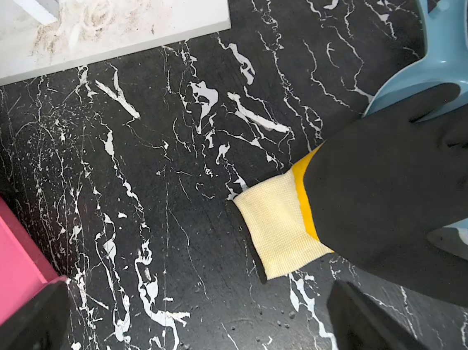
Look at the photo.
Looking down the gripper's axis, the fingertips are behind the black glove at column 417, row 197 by 0.113 m.
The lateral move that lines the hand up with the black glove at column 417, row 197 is 0.168 m right.
